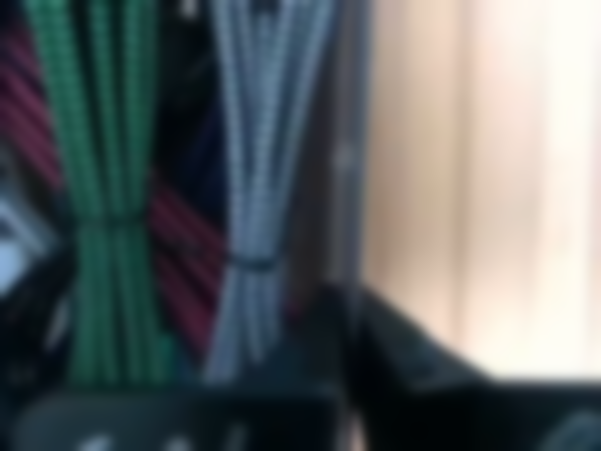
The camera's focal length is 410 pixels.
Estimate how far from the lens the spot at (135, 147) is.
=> About 0.09 m from the camera.
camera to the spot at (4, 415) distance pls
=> Its depth is about 0.09 m.
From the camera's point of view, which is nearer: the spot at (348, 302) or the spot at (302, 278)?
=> It's the spot at (348, 302).
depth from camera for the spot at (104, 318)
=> Close to 0.10 m.
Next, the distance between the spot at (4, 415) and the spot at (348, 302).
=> My estimate is 0.08 m.
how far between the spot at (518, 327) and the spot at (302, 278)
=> Looks like 0.07 m.
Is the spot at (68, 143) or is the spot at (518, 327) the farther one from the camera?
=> Farther: the spot at (518, 327)
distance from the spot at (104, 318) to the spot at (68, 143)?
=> Around 0.04 m, point to point.
